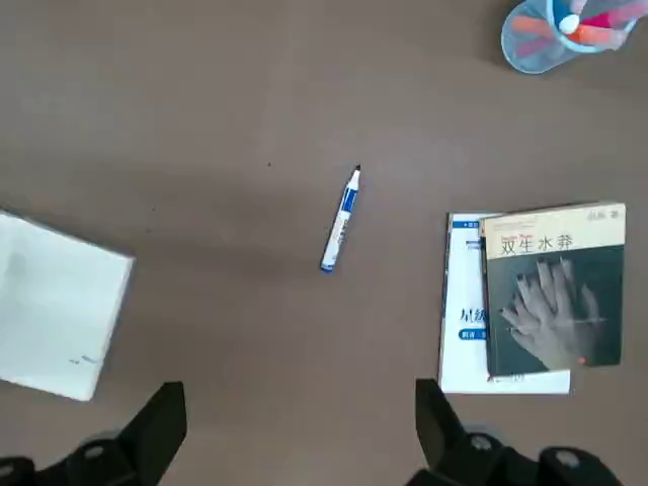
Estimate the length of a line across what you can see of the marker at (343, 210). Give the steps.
Physical span ~ 13.7 cm
Opposite edges: (325, 271), (358, 165)
Span in pixels = sqrt((358 - 325)**2 + (271 - 165)**2) = 111 px
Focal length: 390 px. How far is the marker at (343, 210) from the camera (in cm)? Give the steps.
Distance from the camera = focal length * physical span / span in pixels = 390 * 13.7 / 111 = 48.1 cm
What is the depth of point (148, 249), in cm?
49.6
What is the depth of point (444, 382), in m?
0.520
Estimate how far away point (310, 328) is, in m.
0.514
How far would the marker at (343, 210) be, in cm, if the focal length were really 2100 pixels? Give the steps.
Distance from the camera = focal length * physical span / span in pixels = 2100 * 13.7 / 111 = 259.2 cm
